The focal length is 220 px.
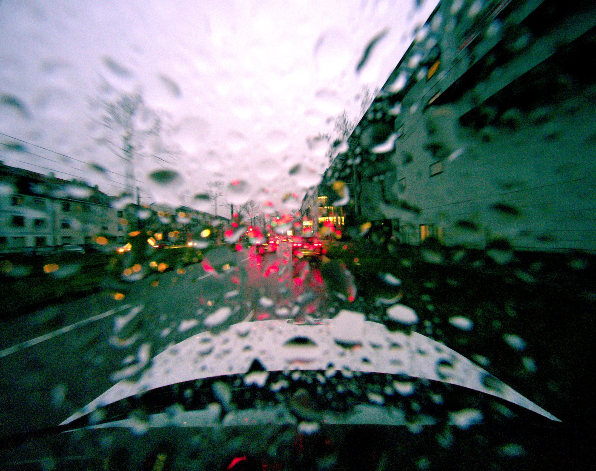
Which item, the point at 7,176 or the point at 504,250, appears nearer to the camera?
the point at 504,250

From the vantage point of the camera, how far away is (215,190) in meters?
23.4

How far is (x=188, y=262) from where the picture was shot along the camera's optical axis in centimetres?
1331

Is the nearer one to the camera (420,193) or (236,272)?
(236,272)

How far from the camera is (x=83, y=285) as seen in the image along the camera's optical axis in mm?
6660

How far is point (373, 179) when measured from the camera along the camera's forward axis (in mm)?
8863

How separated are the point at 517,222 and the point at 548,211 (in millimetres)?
1603

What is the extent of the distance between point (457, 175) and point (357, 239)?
2495cm

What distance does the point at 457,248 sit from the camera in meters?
17.6

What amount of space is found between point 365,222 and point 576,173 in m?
34.9

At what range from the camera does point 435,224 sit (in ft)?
65.3

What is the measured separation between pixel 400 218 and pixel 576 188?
1576 centimetres

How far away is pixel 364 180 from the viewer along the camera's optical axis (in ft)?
29.5

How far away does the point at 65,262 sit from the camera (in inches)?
637

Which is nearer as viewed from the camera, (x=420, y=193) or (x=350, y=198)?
(x=420, y=193)

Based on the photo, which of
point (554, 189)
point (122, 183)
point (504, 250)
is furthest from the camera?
point (504, 250)

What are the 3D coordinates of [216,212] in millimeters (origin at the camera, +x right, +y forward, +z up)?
(-8892, 23000, 2193)

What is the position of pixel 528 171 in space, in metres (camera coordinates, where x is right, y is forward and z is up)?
(12.43, 12.26, 3.40)

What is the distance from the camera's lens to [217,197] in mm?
23382

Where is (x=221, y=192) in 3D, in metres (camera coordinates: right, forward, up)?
(-8.70, 23.98, 4.44)

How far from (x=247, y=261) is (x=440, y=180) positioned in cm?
1722

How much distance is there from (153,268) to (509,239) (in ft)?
64.0

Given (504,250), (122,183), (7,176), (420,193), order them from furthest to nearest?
(7,176), (420,193), (504,250), (122,183)
